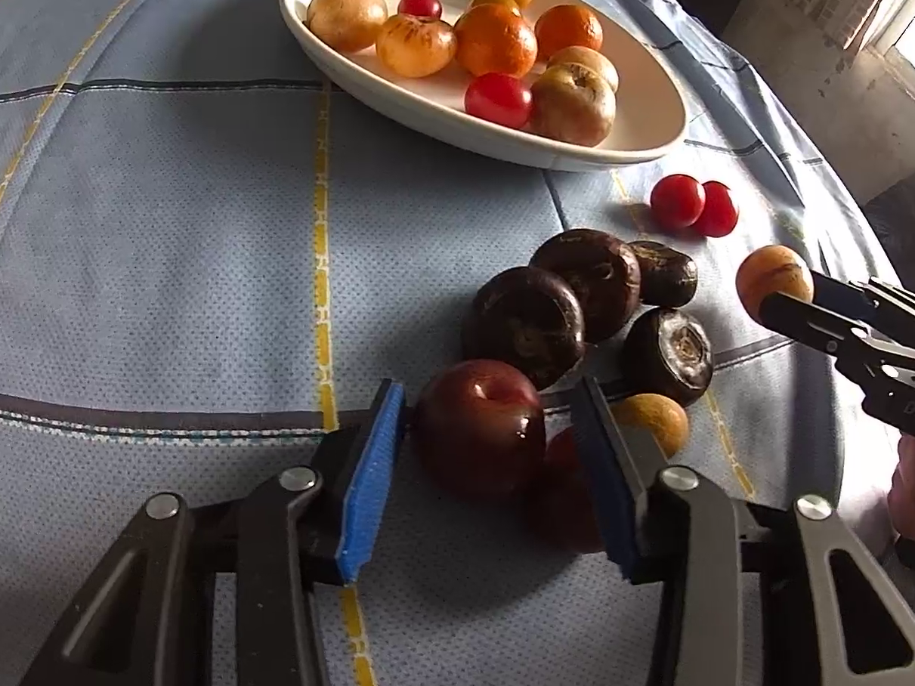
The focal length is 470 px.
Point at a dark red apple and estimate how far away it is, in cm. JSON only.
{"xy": [478, 418], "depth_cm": 11.0}
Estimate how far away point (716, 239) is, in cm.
25.5
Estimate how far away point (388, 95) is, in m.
0.166
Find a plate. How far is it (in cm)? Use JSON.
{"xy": [650, 115], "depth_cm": 26.9}
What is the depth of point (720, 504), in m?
0.067
